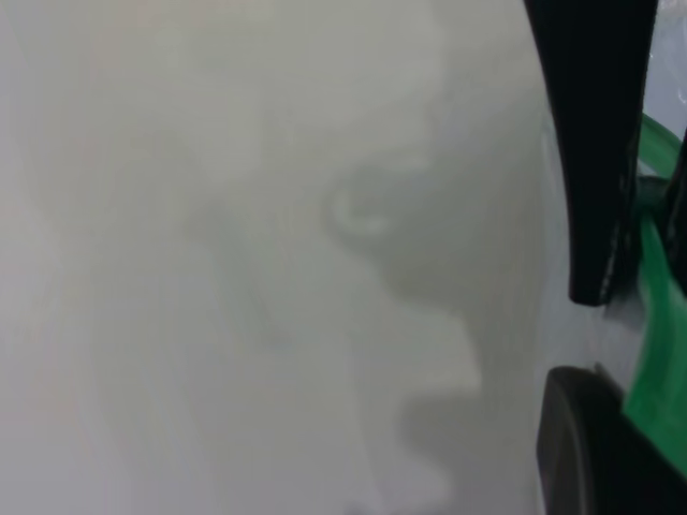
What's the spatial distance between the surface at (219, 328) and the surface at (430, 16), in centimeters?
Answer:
21.2 cm
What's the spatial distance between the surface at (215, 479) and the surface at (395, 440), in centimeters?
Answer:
9.2 cm
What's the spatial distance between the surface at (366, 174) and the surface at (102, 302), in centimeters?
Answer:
16.1 cm
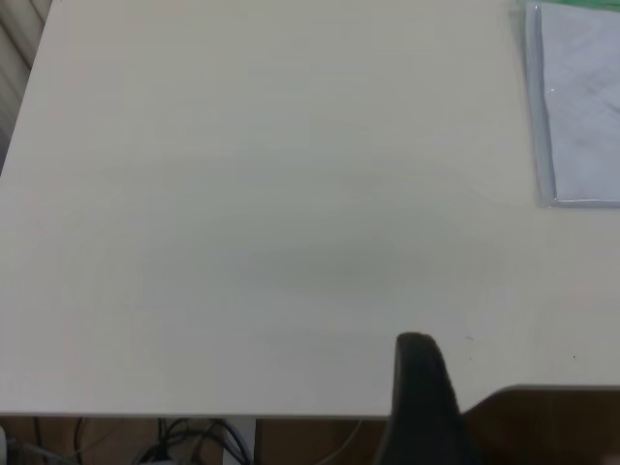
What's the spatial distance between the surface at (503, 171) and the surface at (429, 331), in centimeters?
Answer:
17.0 cm
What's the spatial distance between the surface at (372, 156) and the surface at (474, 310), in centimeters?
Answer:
16.8 cm
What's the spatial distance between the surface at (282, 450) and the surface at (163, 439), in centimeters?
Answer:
24.1 cm
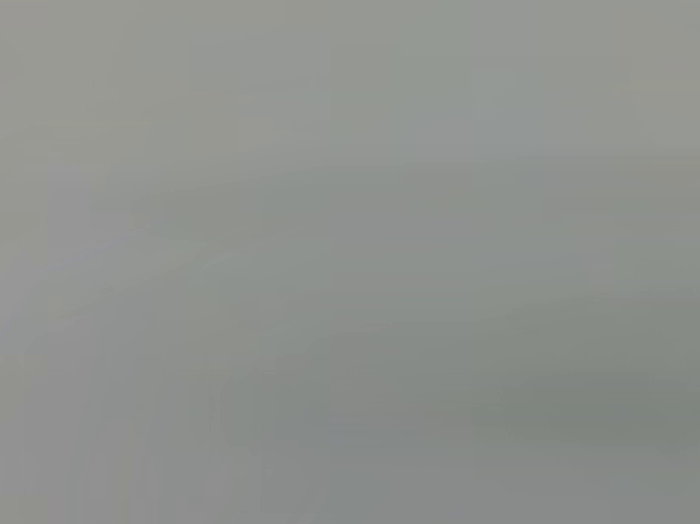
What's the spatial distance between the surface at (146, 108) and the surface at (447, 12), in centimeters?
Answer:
13.6 cm
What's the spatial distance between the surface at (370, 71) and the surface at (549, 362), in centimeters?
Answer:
15.9 cm
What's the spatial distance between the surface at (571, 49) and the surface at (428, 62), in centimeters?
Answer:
6.1 cm
